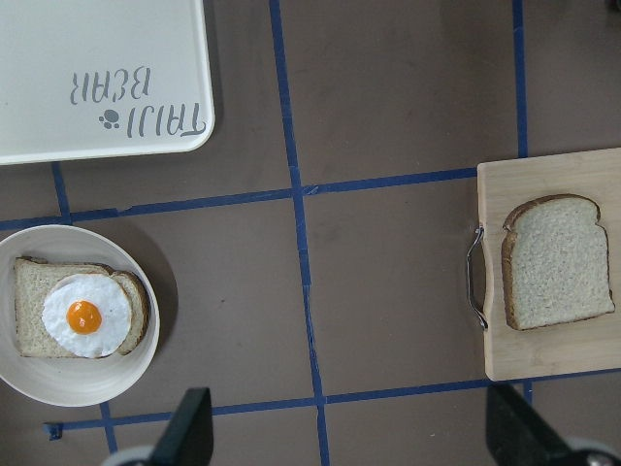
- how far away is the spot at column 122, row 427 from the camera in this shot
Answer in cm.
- Approx. 52 cm.
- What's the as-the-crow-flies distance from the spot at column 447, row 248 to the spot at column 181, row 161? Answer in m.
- Approx. 0.29 m.
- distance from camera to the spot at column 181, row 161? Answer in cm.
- Approx. 46 cm.
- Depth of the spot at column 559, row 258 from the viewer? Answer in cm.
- Approx. 46 cm.
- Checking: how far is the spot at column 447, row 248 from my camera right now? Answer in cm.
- Approx. 48 cm.
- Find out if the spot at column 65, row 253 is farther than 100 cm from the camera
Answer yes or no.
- No.
